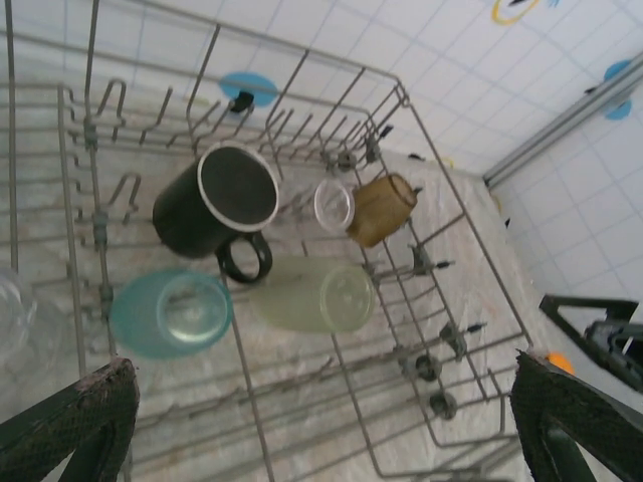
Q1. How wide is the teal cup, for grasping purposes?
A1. approximately 66 mm

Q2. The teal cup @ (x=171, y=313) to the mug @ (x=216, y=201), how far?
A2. approximately 94 mm

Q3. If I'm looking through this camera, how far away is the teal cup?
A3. approximately 285 mm

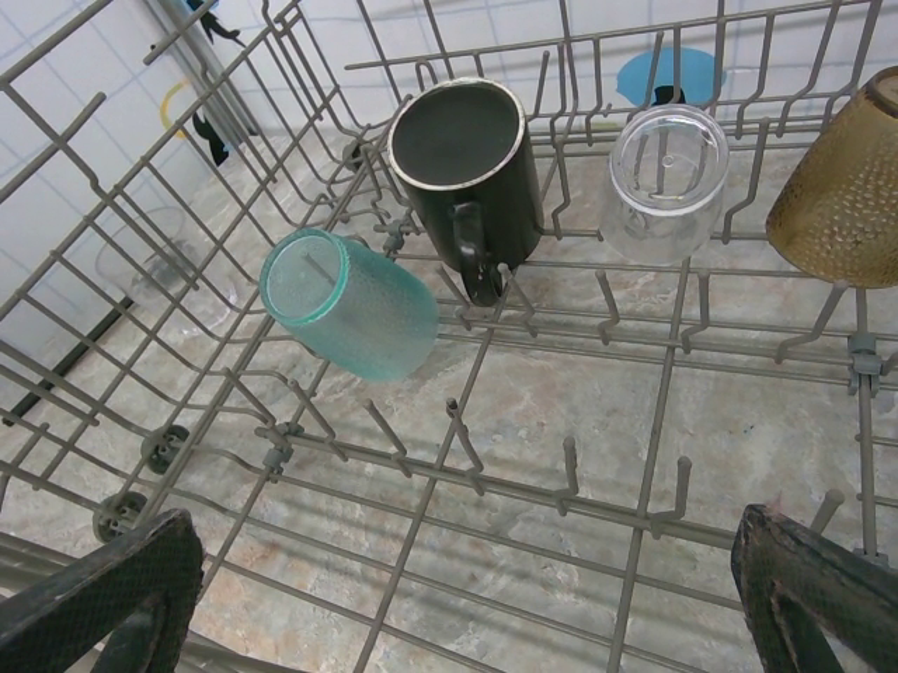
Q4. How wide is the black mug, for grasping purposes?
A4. approximately 75 mm

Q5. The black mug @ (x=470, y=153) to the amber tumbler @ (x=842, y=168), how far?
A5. approximately 176 mm

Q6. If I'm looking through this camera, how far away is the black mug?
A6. approximately 300 mm

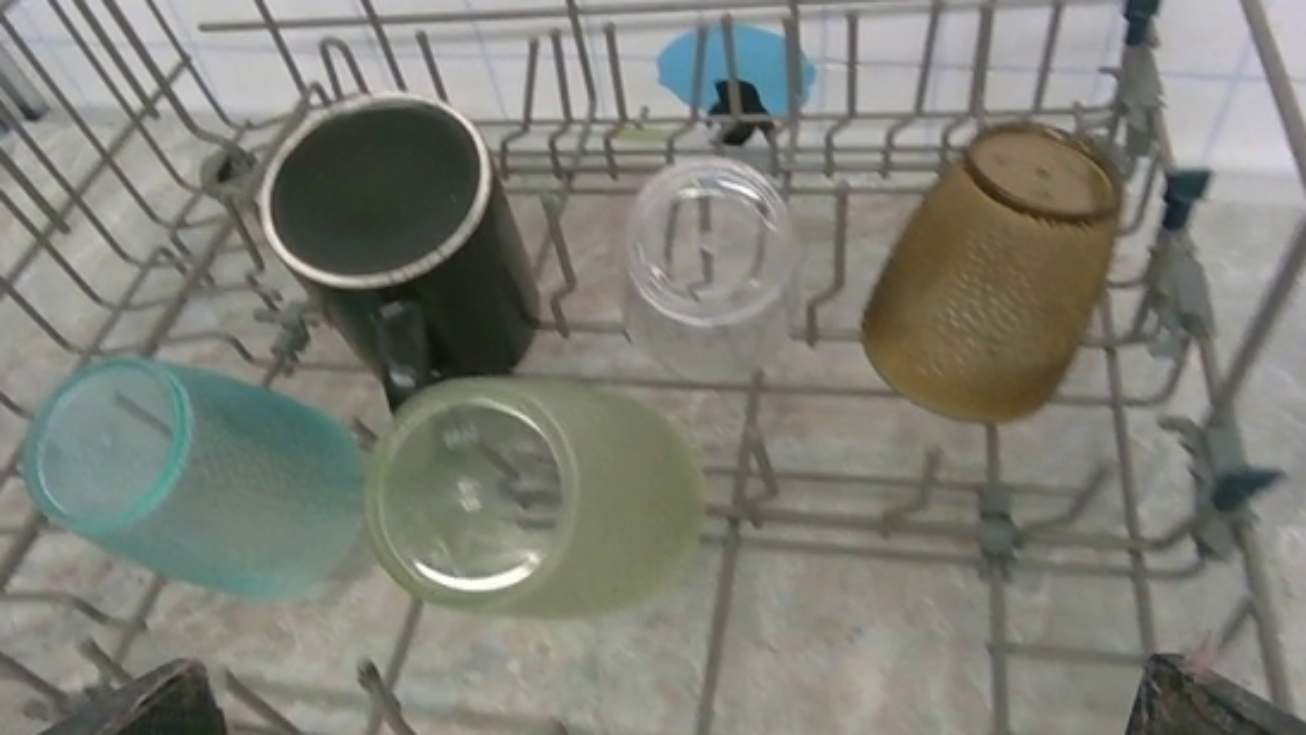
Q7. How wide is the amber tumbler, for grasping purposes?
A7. approximately 64 mm

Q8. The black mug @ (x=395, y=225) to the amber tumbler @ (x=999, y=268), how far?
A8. approximately 193 mm

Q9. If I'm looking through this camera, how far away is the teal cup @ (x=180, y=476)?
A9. approximately 272 mm

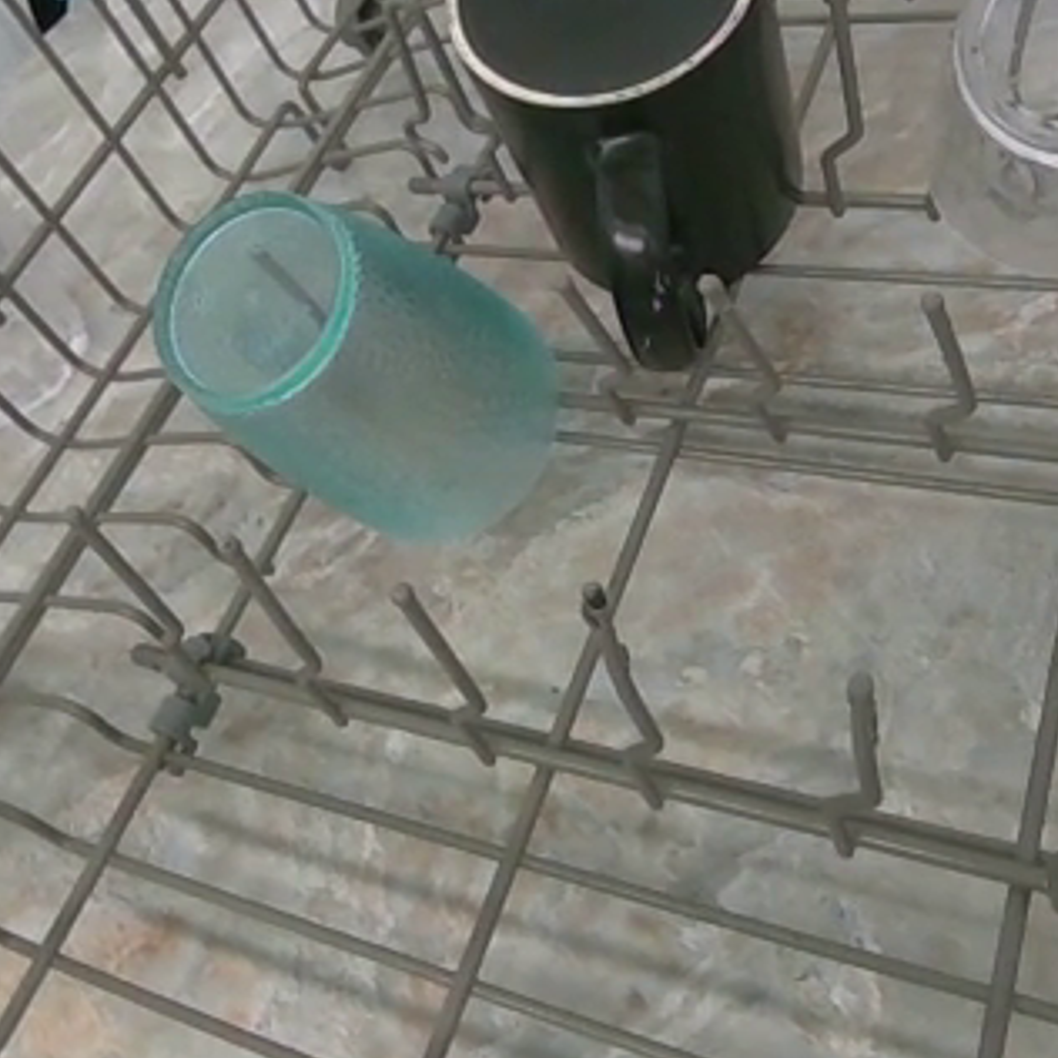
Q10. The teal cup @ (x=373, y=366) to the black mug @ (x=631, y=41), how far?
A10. approximately 98 mm

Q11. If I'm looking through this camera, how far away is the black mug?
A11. approximately 312 mm

